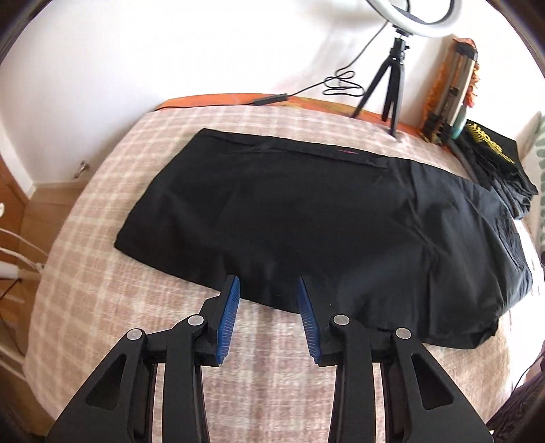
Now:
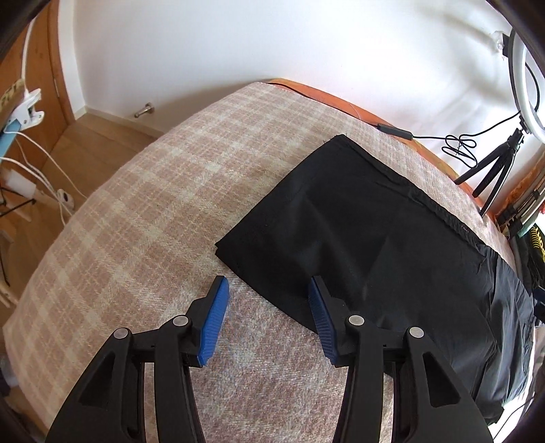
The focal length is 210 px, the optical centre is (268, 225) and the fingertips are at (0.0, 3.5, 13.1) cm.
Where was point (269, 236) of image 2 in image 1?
[140, 227]
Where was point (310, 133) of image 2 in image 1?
[180, 139]
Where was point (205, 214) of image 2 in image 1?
[111, 227]
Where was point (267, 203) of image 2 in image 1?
[139, 205]
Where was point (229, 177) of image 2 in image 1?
[122, 199]
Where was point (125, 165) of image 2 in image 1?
[67, 218]
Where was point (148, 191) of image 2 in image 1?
[81, 228]
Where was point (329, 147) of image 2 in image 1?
[189, 144]
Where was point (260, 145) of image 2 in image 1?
[142, 167]
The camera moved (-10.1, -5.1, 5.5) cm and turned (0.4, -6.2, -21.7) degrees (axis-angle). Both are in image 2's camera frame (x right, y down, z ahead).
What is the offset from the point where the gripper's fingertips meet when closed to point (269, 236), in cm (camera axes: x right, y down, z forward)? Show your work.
Match in image 1: (140, 227)
Lens distortion: too large to triangulate
Estimated depth ≈ 14.6 cm
Right of the camera = (x − centre x) × depth / focal length = (269 − 268) × 14.6 / 210 = 0.1 cm
Down from the camera = (y − centre y) × depth / focal length = (236 − 225) × 14.6 / 210 = 0.8 cm
From the fingertips = (right, down, depth) − fingertips = (0.1, 0.8, 14.6) − (0.0, 3.5, 13.1) = (0.1, -2.7, 1.5) cm
Between the fingers? no
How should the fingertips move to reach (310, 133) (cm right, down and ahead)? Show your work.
Match in image 1: (180, 139)
Lens distortion: too large to triangulate
Estimated depth ≈ 24.6 cm
Right of the camera ≈ 5.3 cm
Down from the camera ≈ -11.7 cm
From the fingertips = (right, down, depth) − fingertips = (5.3, -11.7, 24.6) − (0.0, 3.5, 13.1) = (5.3, -15.2, 11.5) cm
Between the fingers? no
